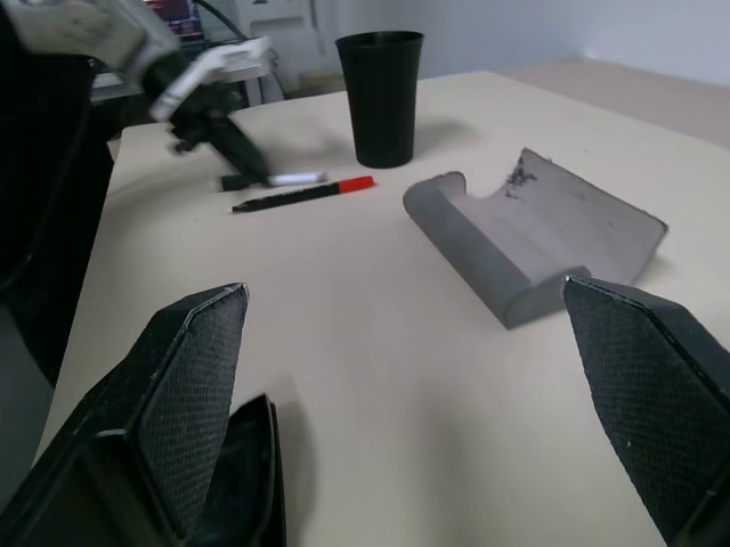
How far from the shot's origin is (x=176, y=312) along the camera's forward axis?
77 millimetres

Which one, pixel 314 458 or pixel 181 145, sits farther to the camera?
pixel 181 145

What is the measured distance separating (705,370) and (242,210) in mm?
382

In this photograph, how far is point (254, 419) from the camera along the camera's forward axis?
8.08 inches

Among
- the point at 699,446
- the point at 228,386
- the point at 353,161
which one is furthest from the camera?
the point at 353,161

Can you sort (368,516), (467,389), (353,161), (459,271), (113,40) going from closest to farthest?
(368,516) → (467,389) → (459,271) → (113,40) → (353,161)

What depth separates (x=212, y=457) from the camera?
0.075 metres

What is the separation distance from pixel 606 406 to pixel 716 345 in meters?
0.024

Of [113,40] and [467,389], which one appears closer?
[467,389]

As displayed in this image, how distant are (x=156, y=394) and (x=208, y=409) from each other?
1.5 cm

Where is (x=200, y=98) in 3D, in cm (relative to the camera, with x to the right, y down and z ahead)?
(-14.1, -15.5, 39.6)

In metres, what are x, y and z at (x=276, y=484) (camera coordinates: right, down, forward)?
(-0.034, 0.086, 0.182)

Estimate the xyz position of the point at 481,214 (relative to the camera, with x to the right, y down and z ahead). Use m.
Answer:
(0.097, -0.046, 0.354)

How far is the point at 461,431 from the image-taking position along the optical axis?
20.4cm

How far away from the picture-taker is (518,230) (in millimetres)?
331

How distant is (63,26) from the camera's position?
358mm

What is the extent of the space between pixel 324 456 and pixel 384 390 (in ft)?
0.150

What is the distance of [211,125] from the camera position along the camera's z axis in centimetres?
41.5

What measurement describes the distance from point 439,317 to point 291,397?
0.322 feet

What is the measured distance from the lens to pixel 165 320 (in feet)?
0.246

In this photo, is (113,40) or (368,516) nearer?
(368,516)

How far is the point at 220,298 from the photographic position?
0.291ft

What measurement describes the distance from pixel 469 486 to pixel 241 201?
32.7cm
